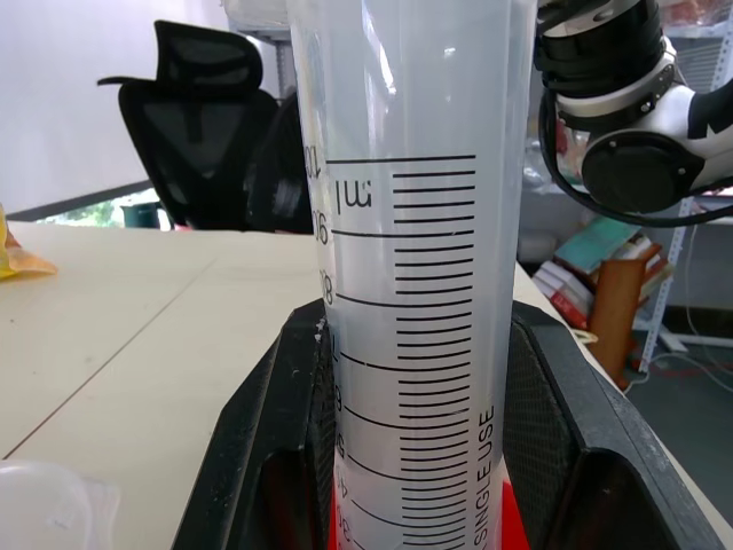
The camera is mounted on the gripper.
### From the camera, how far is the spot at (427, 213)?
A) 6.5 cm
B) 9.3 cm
A) 6.5 cm

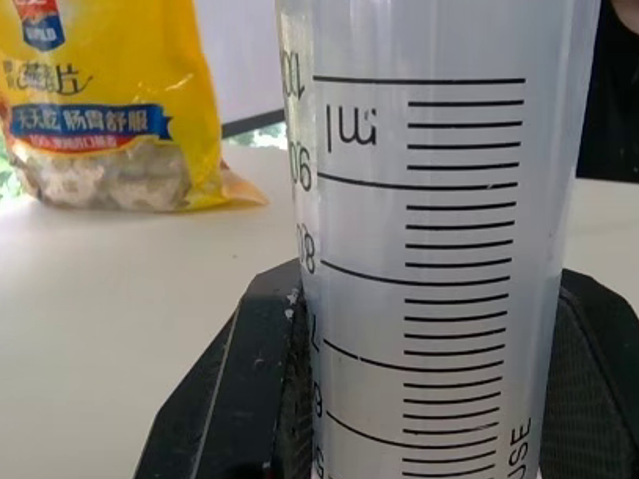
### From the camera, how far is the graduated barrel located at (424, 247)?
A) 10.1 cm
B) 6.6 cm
B) 6.6 cm

